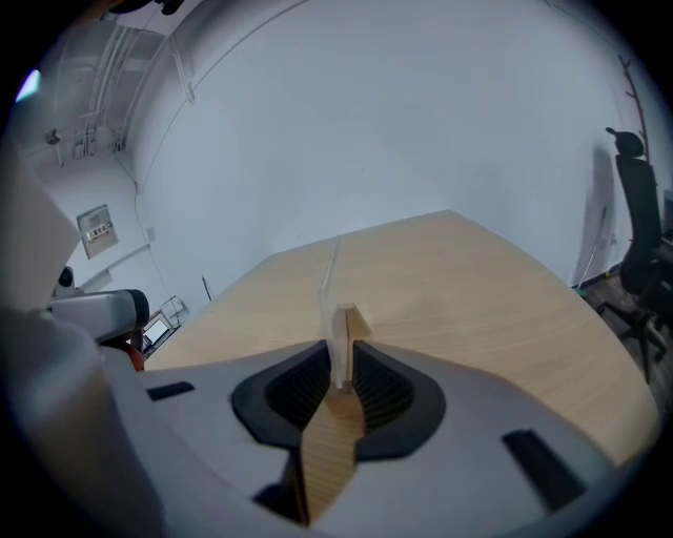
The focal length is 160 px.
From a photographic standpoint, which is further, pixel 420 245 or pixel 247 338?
pixel 420 245

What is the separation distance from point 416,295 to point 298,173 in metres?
0.730

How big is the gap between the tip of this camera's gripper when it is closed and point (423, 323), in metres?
0.148

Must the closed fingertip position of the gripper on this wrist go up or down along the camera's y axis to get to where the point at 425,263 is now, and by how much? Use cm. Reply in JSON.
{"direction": "up", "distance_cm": 5.6}

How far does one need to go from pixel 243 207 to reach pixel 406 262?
92.8 cm

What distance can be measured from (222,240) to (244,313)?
89.9 cm

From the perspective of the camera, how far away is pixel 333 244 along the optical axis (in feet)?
2.189

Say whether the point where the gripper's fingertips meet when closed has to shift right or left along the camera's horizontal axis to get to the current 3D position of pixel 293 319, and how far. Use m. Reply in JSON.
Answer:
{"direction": "left", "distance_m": 0.079}

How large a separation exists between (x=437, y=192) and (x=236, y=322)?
84.1 cm

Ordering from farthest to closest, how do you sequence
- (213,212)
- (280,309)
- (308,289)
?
(213,212)
(308,289)
(280,309)

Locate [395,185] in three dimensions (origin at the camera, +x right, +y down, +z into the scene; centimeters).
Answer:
(24.2, -33.6, 61.1)

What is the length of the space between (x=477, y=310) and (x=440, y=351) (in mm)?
84

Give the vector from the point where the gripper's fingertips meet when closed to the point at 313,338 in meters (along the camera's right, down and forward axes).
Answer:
(-0.029, 0.054, 0.107)

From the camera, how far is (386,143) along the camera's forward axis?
541 mm

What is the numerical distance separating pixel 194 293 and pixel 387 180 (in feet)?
7.245

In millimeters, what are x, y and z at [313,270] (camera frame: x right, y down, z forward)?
(-76, 18, 477)

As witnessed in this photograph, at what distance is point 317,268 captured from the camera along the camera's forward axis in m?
0.488

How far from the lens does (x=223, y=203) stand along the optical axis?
2.773ft

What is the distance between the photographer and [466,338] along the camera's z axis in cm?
14.5

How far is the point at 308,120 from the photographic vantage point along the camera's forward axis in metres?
0.556

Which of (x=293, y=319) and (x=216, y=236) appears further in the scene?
(x=216, y=236)

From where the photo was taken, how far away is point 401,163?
22.21 inches

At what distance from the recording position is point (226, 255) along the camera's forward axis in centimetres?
103.6

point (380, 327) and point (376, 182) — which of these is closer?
point (380, 327)

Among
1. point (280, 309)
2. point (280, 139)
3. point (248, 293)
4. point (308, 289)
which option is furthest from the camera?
point (280, 139)

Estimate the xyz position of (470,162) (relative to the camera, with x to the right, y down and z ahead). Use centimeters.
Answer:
(54.2, -42.2, 47.2)

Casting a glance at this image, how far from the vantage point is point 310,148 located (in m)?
0.618
